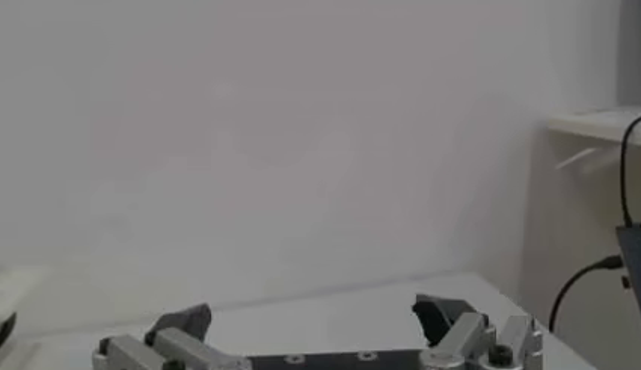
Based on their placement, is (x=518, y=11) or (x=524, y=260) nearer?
(x=518, y=11)

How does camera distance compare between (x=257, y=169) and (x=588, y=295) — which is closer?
(x=257, y=169)

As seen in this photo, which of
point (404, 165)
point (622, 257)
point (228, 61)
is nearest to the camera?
point (622, 257)

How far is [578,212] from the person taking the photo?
765 mm

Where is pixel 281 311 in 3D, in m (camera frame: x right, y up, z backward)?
(-0.055, -0.175, -0.682)

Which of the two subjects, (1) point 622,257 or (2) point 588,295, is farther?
(2) point 588,295

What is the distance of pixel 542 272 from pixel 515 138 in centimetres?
21.9

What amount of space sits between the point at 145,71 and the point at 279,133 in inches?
7.48

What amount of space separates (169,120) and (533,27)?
0.506m

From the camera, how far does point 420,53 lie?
0.679 metres

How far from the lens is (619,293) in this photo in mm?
727

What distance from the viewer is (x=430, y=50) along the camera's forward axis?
68.0cm

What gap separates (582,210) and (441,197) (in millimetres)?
220

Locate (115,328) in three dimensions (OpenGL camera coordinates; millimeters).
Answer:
(-286, -199, -668)

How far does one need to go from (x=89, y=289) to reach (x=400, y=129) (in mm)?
489

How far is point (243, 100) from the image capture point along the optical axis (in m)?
0.652

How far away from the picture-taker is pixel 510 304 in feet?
2.138

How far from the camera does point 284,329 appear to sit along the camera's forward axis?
0.633 metres

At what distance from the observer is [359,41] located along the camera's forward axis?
661mm

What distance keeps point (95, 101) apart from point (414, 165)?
0.436 meters

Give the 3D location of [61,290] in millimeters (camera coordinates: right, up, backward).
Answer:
(-364, -148, -667)

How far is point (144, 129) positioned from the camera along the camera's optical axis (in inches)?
25.10

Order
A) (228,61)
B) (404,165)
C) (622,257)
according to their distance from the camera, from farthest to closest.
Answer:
(404,165) → (228,61) → (622,257)
